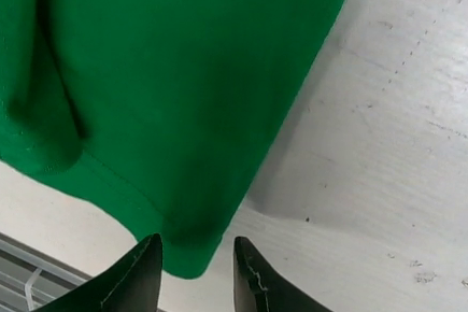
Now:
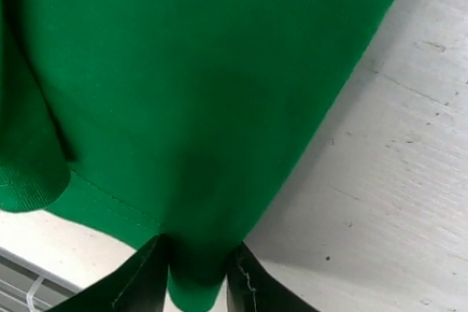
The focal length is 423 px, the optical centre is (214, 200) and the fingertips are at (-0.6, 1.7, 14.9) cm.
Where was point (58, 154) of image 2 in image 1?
[73, 130]
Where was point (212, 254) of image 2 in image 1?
[205, 223]
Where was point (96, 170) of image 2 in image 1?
[103, 147]
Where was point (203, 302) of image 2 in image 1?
[197, 265]
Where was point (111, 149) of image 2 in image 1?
[119, 125]
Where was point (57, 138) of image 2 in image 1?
[72, 116]
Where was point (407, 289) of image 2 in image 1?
[376, 244]
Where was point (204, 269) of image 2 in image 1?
[200, 234]
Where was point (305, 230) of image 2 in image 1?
[288, 193]
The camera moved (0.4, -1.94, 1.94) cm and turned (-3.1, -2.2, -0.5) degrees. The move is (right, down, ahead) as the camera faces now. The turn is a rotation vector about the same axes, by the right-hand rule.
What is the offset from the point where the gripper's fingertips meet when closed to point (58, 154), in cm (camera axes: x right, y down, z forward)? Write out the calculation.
Match in image 1: (73, 130)
Lens distortion: small
Without the rotation = (73, 130) rotated by (3.1, 2.2, 0.5) degrees = (90, 106)
Parallax in y = 106 - 154 = -48 px
Pixels from centre = 106 - 200 = -94 px
Depth = (focal length * move down - pixels from centre * move ahead) / parallax = (423 * (-1.94) - (-94) * 1.94) / (-48) = (-820.62 - (-182.36)) / (-48) = -638.26 / (-48) = 13.3 cm
Right of the camera = (x - centre x) * depth / focal length = (58 - 214) * 13.3 / 423 = -4.9 cm
Down from the camera = (y - centre y) * depth / focal length = (154 - 200) * 13.3 / 423 = -1.4 cm
Offset = (right, down, depth) - fingertips = (-4.9, -1.4, 13.3) - (-0.6, 1.7, 14.9) = (-4.3, -3.1, -1.6) cm
Between the fingers? no
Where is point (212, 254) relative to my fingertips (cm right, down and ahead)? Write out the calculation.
Match in image 1: (205, 223)
Lens distortion: small
Without the rotation = (205, 223) rotated by (3.1, 2.2, 0.5) degrees = (221, 200)
Parallax in y = 200 - 254 = -54 px
Pixels from centre = 200 - 200 = 0 px
Depth = (focal length * move down - pixels from centre * move ahead) / parallax = (423 * (-1.94) - 0 * 1.94) / (-54) = (-820.62 - 0) / (-54) = -820.62 / (-54) = 15.2 cm
Right of the camera = (x - centre x) * depth / focal length = (212 - 214) * 15.2 / 423 = -0.1 cm
Down from the camera = (y - centre y) * depth / focal length = (254 - 200) * 15.2 / 423 = 1.9 cm
Offset = (right, down, depth) - fingertips = (-0.1, 1.9, 15.2) - (-0.6, 1.7, 14.9) = (0.5, 0.2, 0.3) cm
Between the fingers? yes
